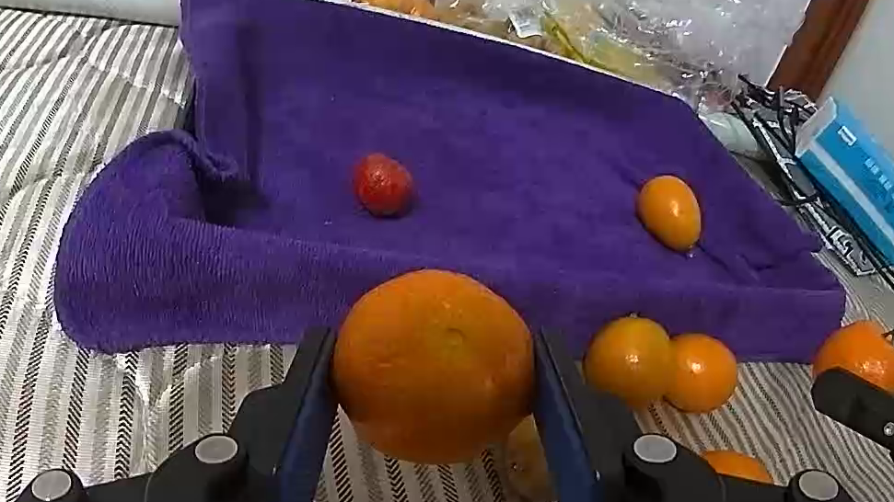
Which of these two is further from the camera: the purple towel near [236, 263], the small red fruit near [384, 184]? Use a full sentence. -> Ranking the purple towel near [236, 263] and the small red fruit near [384, 184] by depth, the farther comes out as the small red fruit.
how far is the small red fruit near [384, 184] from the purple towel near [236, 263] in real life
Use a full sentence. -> A string stretched from the purple towel near [236, 263] to the small red fruit near [384, 184] would measure 8.5 cm.
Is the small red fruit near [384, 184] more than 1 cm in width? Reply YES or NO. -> YES
